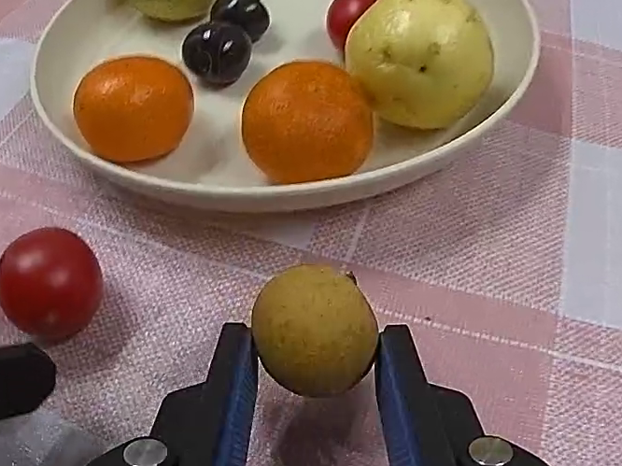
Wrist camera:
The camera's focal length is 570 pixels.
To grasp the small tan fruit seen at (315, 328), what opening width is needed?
The breadth of the small tan fruit seen at (315, 328) is about 2.4 cm.
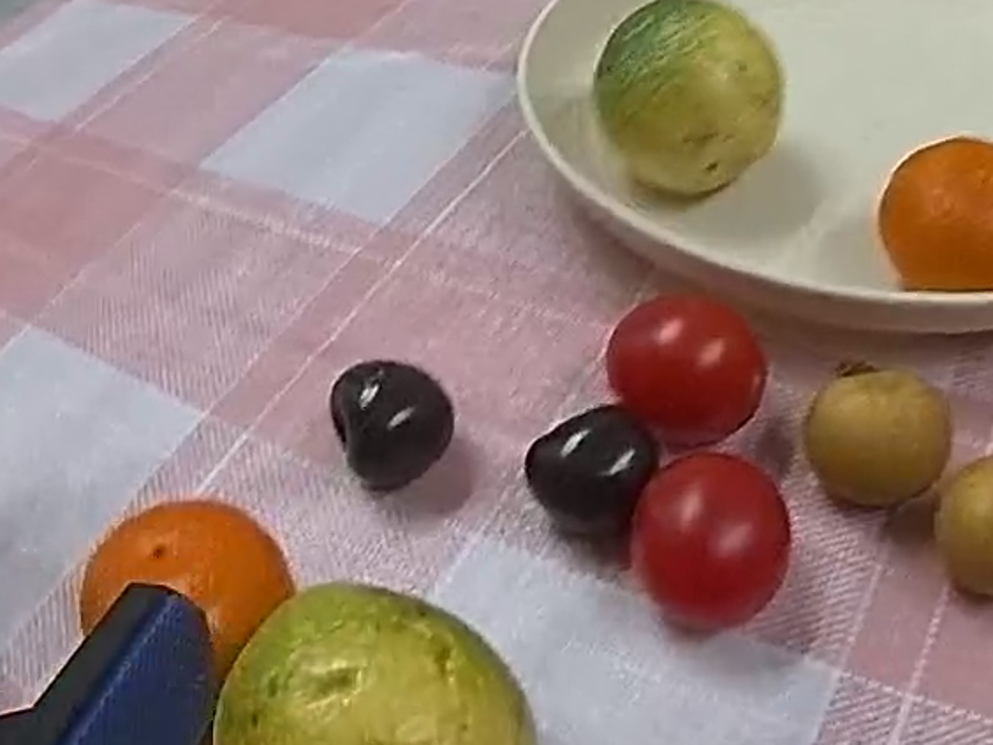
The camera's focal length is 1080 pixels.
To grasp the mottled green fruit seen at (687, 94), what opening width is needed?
The breadth of the mottled green fruit seen at (687, 94) is about 4.5 cm.
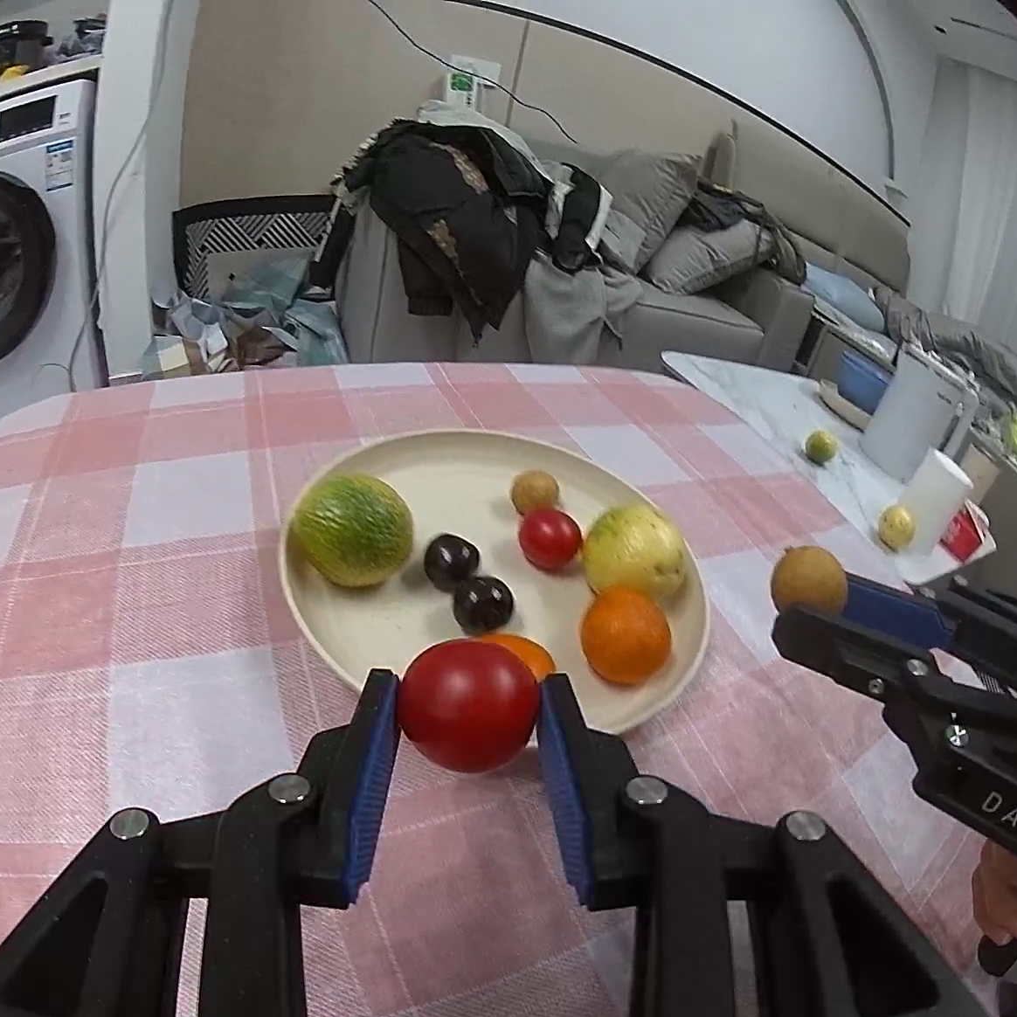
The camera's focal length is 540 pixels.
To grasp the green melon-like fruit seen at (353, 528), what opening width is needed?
The breadth of the green melon-like fruit seen at (353, 528) is about 5.0 cm.
